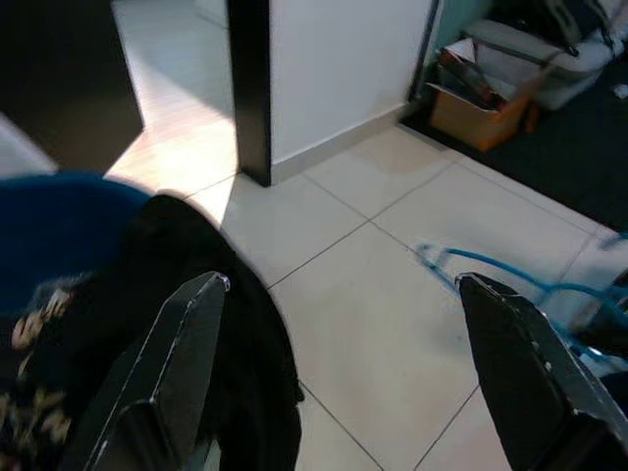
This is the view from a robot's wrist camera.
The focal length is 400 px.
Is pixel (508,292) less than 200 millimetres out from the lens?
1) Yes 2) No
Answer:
1)
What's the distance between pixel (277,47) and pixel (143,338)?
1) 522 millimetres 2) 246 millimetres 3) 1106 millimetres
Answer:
3)
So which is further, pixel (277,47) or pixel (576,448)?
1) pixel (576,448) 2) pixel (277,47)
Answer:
2)
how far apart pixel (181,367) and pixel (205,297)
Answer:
20 millimetres
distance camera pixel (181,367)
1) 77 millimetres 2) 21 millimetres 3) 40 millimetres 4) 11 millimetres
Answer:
1)
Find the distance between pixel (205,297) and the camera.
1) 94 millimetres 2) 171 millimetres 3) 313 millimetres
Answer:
1)
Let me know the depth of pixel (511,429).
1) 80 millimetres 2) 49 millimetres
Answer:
1)
